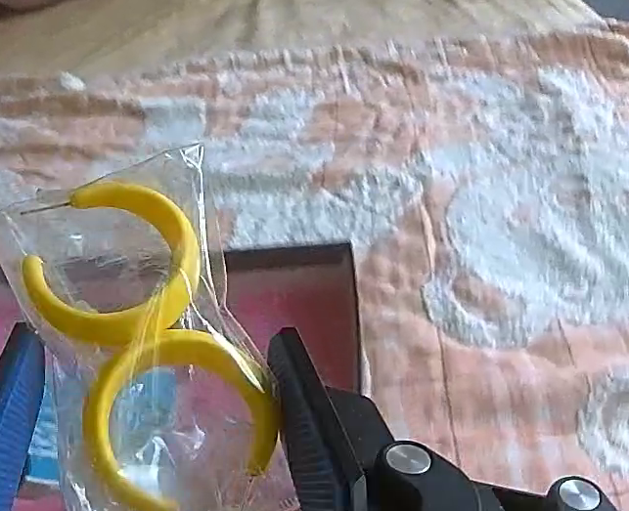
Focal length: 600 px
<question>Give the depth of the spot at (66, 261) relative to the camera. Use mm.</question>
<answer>about 129 mm</answer>
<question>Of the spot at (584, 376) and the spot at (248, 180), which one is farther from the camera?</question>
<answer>the spot at (248, 180)</answer>
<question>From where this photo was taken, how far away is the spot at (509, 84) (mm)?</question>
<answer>about 577 mm</answer>
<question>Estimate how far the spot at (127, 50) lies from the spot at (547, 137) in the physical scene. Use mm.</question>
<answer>about 606 mm</answer>
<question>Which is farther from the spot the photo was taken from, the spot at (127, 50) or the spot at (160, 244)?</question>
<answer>the spot at (127, 50)</answer>
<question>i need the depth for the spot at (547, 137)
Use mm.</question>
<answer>about 496 mm</answer>
